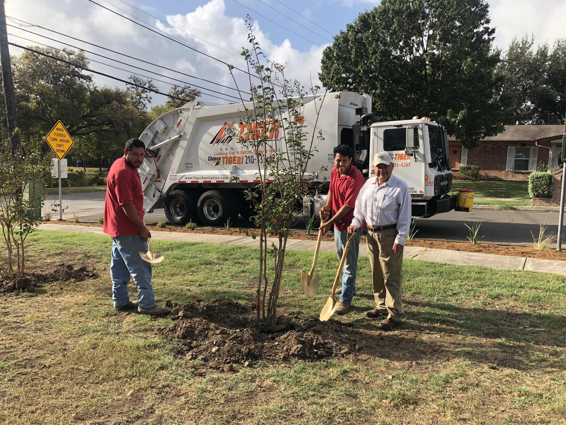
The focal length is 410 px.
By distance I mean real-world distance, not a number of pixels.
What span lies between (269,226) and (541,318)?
3.09m

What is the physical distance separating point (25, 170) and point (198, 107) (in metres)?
6.30

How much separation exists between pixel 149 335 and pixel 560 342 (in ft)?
12.8

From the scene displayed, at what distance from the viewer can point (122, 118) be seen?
109 feet

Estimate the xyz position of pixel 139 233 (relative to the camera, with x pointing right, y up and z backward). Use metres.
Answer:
(-1.56, -0.23, -4.41)

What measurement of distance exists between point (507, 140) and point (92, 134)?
1295 inches

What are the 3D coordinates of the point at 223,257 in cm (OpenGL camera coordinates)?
(-107, -81, -732)

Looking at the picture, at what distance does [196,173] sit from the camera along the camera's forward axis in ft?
38.1

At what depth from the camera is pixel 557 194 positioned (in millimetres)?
15703

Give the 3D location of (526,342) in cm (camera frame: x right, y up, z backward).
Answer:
(227, -121, -378)

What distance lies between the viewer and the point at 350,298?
4.73 m

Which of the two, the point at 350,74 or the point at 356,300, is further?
the point at 350,74

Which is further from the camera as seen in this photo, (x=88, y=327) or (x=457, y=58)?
(x=457, y=58)

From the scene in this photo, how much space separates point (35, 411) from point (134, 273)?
1.84 metres

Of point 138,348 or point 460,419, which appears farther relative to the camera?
point 138,348

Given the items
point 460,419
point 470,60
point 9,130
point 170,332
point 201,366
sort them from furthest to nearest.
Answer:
point 470,60
point 9,130
point 170,332
point 201,366
point 460,419

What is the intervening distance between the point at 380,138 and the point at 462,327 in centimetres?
596

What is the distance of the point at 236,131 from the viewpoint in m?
10.7

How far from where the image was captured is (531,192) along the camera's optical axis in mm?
16281

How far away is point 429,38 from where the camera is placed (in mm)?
20000

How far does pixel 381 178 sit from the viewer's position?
4.15 meters

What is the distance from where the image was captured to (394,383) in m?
3.09

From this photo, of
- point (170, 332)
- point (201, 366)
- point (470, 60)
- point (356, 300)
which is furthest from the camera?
point (470, 60)
